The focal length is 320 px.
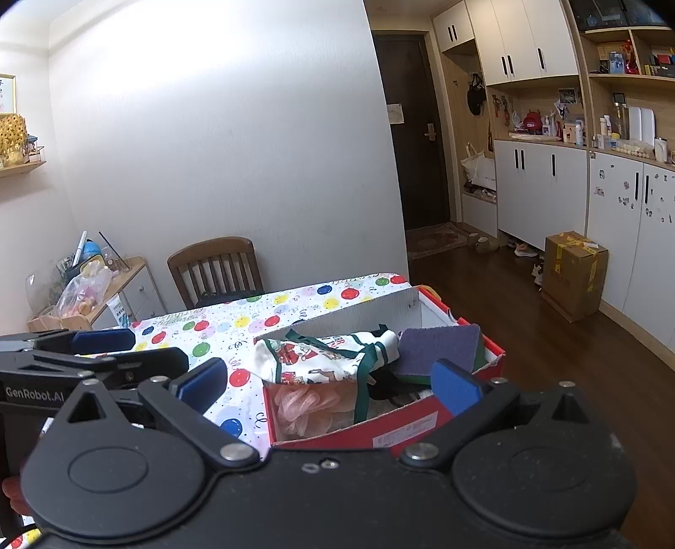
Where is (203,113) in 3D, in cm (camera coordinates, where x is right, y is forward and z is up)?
(-54.3, 110.1, 73.6)

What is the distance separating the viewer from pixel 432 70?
2.39 meters

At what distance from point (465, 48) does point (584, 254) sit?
2.02 meters

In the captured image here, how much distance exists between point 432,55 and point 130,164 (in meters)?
2.75

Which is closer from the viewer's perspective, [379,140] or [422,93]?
[379,140]

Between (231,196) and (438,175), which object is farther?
(438,175)

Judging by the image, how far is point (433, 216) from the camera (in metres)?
3.03

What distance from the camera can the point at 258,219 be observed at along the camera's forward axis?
133.2cm

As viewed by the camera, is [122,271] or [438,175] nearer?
[122,271]

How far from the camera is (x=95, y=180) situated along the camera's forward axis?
1.10 m

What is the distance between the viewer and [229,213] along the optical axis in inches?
51.15

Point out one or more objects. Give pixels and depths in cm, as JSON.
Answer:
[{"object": "wooden chair", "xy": [215, 267], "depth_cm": 137.5}, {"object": "balloon-print cloth", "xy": [261, 321], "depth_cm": 67.5}, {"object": "red cardboard box", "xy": [404, 428], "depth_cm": 29.7}]

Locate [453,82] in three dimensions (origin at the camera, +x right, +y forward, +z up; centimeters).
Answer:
(114.8, 234.6, 193.6)

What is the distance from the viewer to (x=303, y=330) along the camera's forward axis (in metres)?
0.46

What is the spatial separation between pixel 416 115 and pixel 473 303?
1.91 m

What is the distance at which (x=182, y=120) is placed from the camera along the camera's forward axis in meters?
1.09

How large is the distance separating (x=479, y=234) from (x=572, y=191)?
3.891 ft

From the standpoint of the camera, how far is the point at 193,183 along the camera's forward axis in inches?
47.92
